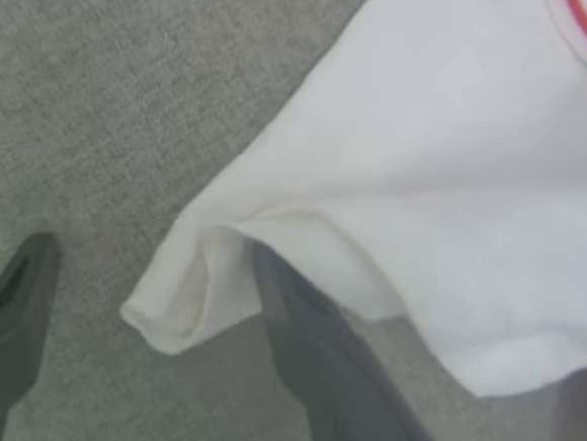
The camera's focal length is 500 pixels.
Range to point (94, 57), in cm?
9.1
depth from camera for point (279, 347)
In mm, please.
86
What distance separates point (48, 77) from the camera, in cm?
8.8
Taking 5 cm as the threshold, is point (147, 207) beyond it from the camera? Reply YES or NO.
YES
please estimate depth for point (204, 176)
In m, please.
0.100
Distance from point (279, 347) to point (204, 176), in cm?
3.7
